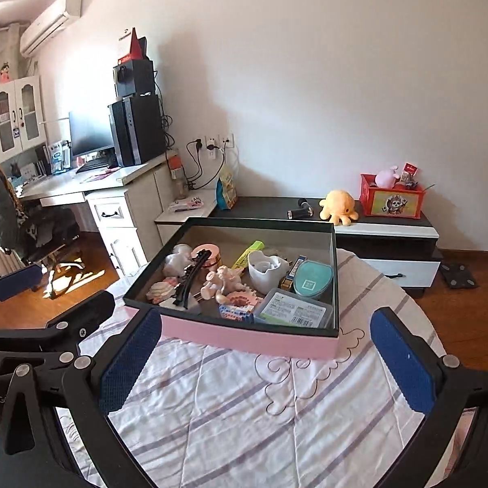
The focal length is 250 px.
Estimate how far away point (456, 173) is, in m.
1.19
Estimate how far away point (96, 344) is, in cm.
28.4
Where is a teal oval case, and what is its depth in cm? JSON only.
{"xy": [311, 280], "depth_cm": 34.5}
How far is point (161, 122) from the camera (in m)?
1.35
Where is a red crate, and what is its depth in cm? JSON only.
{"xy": [390, 198], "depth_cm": 116.1}
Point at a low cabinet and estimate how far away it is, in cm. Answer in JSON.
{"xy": [386, 232], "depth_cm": 109.6}
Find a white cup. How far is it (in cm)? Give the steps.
Location: (266, 270)
Opposite edges: (248, 268), (281, 279)
Size in pixels = √((281 − 248)² + (279 − 268)²) = 35 px
Actual size ≈ 4.9 cm
Distance = focal length × actual size ÷ size in pixels = 250 × 4.9 ÷ 35 = 35.0 cm
